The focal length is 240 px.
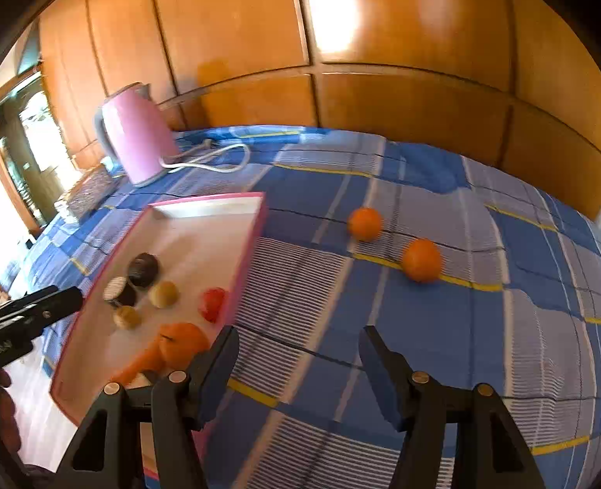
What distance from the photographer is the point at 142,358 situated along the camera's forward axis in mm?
143

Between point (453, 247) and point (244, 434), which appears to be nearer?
point (244, 434)

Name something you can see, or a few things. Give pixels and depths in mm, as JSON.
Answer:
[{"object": "blue checked cloth", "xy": [439, 344], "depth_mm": 153}]

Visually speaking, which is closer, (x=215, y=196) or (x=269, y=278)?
(x=269, y=278)

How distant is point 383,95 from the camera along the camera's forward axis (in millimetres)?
366

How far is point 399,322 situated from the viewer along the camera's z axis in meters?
0.174

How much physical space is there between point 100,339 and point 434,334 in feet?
1.074

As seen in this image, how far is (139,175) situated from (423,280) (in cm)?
56.5

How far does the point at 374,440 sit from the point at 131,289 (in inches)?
10.30

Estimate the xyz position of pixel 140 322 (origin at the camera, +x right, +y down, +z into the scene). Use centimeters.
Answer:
(-16.1, 7.4, 19.2)

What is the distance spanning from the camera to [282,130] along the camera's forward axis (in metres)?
0.481

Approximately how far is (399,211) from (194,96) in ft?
1.834

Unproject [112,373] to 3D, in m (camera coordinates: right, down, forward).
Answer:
(-0.181, 0.118, 0.150)

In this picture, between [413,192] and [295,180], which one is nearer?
[413,192]

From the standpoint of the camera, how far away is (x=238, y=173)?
0.387 m

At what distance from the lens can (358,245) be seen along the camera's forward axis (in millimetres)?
244

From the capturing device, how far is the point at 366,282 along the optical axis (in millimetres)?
209

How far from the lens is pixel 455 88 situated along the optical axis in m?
0.294
